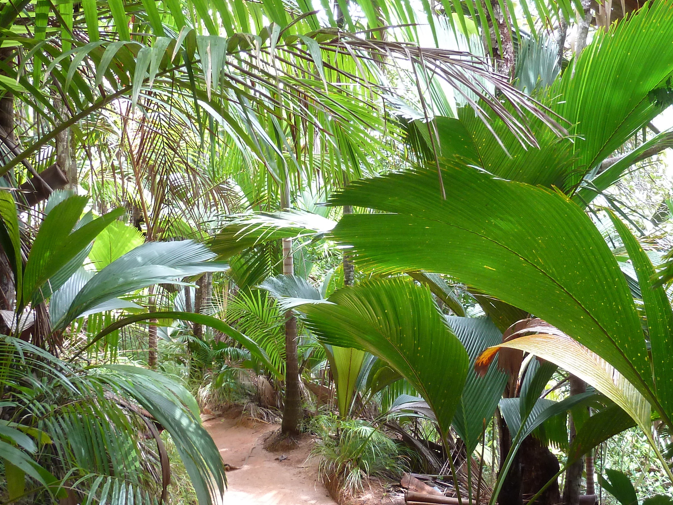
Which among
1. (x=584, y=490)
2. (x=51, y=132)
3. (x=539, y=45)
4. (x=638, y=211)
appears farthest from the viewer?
(x=584, y=490)

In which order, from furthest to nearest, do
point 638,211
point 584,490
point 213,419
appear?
1. point 213,419
2. point 584,490
3. point 638,211

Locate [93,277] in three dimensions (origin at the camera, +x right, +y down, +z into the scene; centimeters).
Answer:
(-82, 9, 245)

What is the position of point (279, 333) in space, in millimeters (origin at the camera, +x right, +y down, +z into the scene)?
(-513, 737, 6401)

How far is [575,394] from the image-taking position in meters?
2.69

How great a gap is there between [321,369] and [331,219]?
4219 mm

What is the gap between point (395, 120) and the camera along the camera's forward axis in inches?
71.8

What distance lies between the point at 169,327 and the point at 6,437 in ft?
15.1

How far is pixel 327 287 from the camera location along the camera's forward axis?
238 inches

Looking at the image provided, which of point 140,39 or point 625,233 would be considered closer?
point 625,233

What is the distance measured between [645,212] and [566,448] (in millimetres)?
3907

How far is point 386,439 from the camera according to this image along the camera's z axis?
4.97 meters

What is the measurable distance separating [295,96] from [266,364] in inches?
143

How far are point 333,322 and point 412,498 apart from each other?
7.30ft

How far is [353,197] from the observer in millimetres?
1601

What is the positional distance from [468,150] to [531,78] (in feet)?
3.35

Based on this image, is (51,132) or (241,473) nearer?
(51,132)

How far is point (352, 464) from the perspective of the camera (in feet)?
16.0

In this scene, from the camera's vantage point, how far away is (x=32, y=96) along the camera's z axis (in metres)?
2.36

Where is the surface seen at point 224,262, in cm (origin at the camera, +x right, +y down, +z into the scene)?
(-45, 4, 293)

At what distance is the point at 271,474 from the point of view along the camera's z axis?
535 centimetres

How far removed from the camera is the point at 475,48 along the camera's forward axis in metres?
2.95

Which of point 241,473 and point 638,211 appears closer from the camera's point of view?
point 638,211
